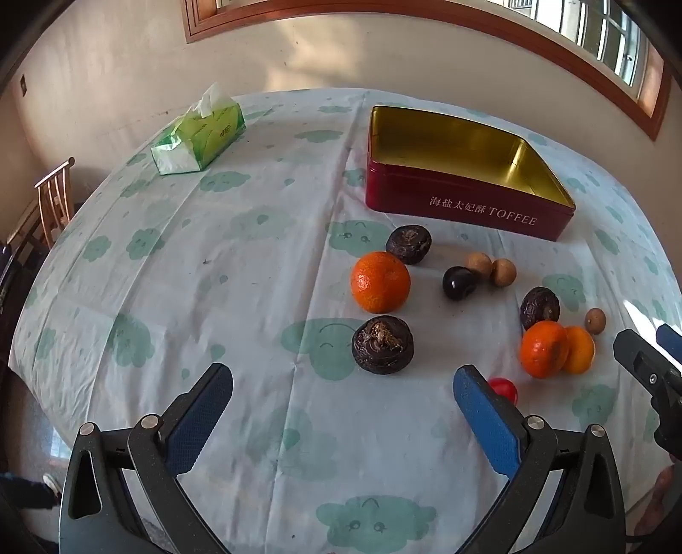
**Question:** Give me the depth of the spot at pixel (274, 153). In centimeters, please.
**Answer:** ~30.6 centimeters

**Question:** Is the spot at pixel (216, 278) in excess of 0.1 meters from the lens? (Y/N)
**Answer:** Y

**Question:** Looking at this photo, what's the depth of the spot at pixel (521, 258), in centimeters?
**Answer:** ~21.2 centimeters

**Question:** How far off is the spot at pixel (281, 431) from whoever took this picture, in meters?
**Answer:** ~0.140 meters

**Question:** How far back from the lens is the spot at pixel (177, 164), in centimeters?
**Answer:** ~28.5 centimeters

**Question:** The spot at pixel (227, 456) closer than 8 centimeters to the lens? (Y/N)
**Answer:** N

